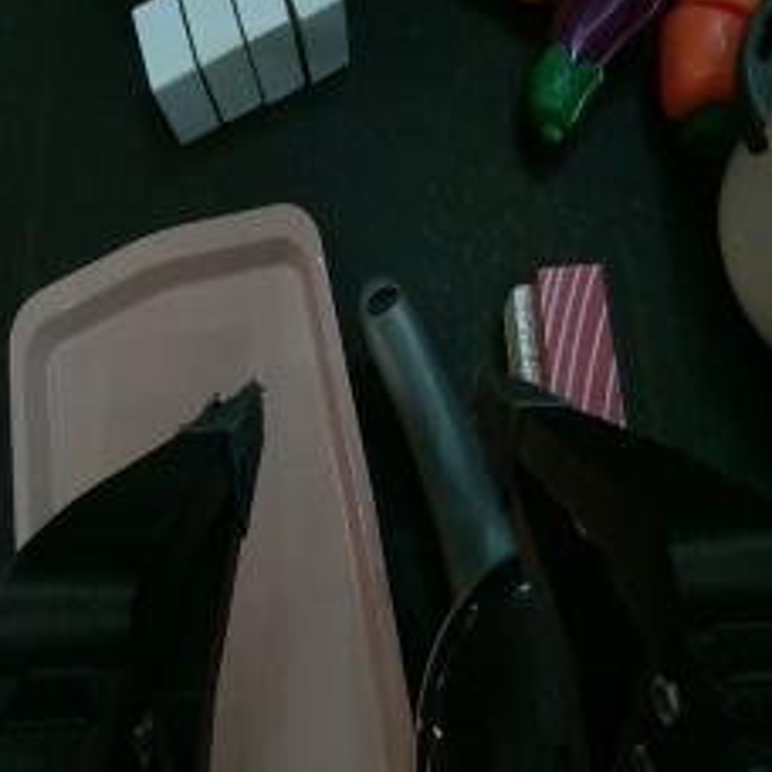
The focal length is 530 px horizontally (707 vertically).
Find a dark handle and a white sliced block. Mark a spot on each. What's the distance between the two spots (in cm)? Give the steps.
Dark handle: at (421, 414), depth ≈ 19.7 cm
White sliced block: at (218, 38), depth ≈ 23.6 cm
Difference across the image ≈ 14.8 cm
Depth difference = 23.6 - 19.7 = 3.9 cm
Straight-line distance = √(difference across the image² + depth difference²) = √(14.8² + 3.9²) = 15.3 cm
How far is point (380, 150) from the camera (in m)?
0.261
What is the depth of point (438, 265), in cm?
24.7
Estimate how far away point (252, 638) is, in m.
0.221
